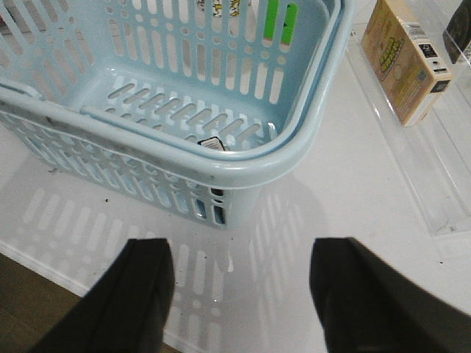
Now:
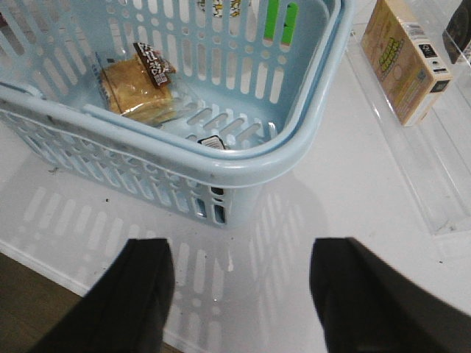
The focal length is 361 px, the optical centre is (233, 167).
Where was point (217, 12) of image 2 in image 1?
[217, 12]
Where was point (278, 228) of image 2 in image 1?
[278, 228]
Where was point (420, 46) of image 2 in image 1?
[420, 46]
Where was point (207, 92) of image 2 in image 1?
[206, 92]
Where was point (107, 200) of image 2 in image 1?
[106, 200]
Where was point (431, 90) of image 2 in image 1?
[431, 90]
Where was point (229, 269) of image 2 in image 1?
[229, 270]
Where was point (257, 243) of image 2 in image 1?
[257, 243]
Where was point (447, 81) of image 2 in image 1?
[448, 81]
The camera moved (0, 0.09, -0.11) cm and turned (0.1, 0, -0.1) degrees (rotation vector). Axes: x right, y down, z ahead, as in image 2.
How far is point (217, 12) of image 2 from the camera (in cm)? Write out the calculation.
Match in image 1: (217, 12)
Lens distortion: small
Corrected for the turn = (217, 12) rotated by (-0.1, 0, 0.1) degrees = (217, 13)
Shift in y = 13 - 12 = 1 px, too small to triangulate
Depth by eye: about 37.4 cm
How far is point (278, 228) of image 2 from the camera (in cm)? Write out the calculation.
Match in image 1: (278, 228)
Lens distortion: small
Corrected for the turn = (278, 228) rotated by (-0.1, 0, 0.1) degrees = (278, 229)
Shift in y = 229 - 228 = 1 px, too small to triangulate
Depth by eye: about 38.9 cm
